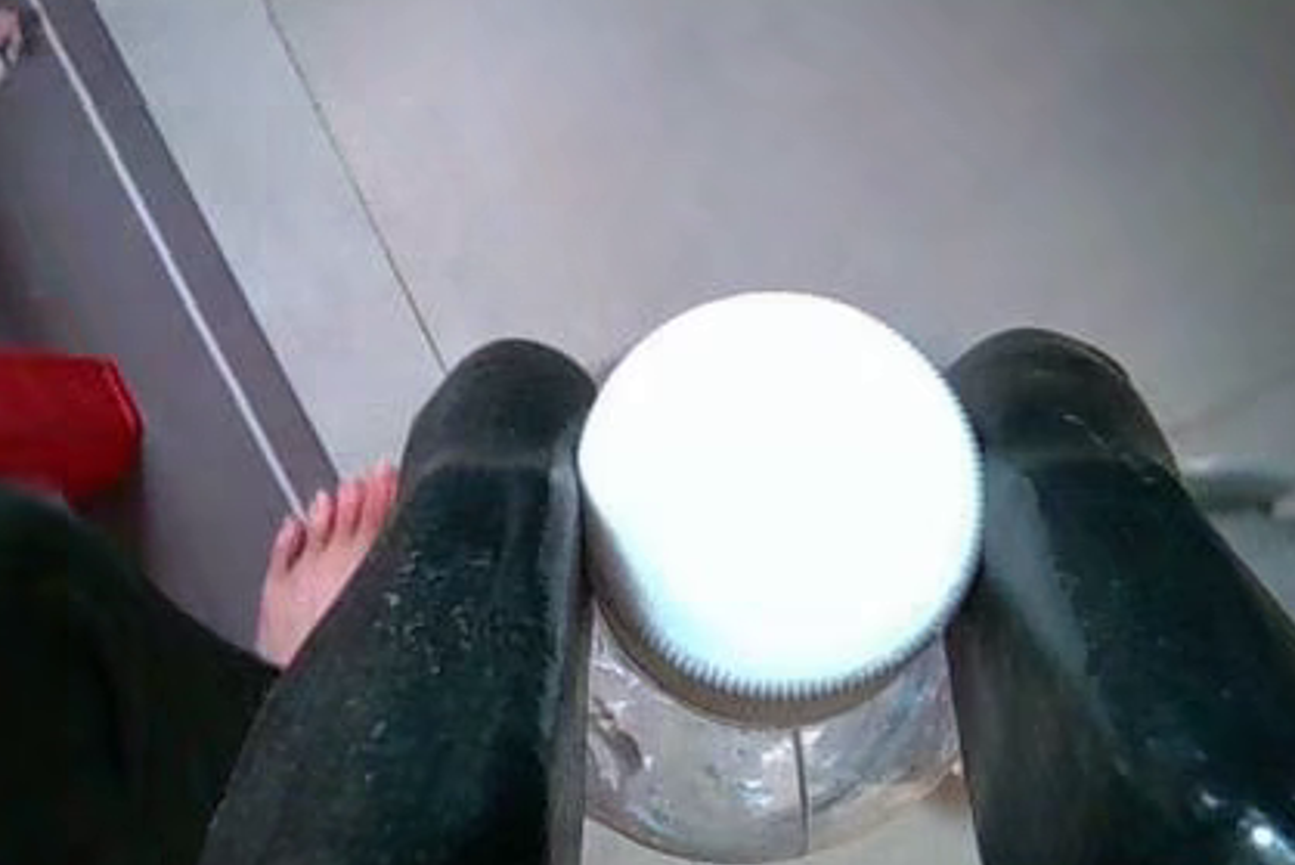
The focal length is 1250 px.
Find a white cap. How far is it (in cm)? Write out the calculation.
Pixel: (776, 454)
Opposite edges: (780, 296), (780, 720)
Apparent size = 720 - 296 = 424 px
Physical size ≈ 2.8 cm
Distance from the camera = focal length × physical size / apparent size = 1250 × 2.8 / 424 = 8.3 cm
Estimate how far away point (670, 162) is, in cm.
67.1
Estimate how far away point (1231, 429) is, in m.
0.64
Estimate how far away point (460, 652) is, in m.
0.06
